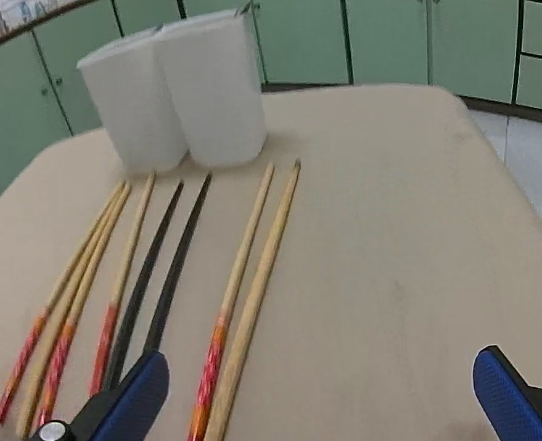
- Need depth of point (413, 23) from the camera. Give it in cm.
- 131.4 cm
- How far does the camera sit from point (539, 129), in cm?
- 121.9 cm
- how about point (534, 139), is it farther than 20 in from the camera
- Yes
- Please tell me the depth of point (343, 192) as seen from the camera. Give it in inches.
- 10.3 in
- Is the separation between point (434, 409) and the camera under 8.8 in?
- Yes
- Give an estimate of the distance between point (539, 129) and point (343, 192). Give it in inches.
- 57.0 in
